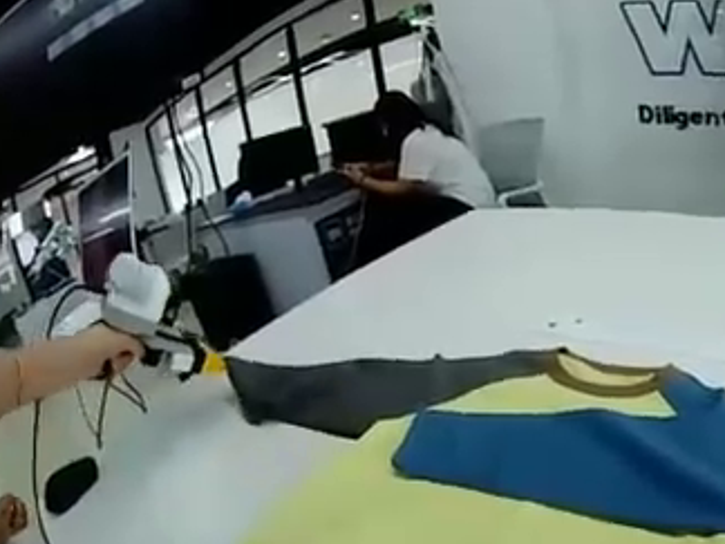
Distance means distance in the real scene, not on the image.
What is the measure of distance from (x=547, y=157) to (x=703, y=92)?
3.298ft

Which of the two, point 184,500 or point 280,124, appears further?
point 280,124

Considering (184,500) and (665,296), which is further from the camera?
(665,296)

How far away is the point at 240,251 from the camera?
8.899ft

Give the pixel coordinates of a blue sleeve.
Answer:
(591, 462)

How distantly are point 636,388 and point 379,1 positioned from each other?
13.101 feet

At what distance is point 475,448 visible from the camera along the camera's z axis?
360 millimetres

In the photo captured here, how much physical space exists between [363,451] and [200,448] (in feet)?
0.730

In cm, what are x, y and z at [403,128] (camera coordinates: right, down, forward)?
(16.5, -69.1, 220.4)

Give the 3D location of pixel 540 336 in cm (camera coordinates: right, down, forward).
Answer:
(20.6, 7.3, 51.8)

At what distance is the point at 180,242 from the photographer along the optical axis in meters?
3.847

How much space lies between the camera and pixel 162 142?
6313 millimetres

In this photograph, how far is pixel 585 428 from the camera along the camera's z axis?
341mm

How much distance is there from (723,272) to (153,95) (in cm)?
672.7

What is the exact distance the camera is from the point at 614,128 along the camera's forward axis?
230.5 cm

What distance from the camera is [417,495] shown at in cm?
33.3

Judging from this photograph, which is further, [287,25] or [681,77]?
[287,25]

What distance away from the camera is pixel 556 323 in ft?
1.760
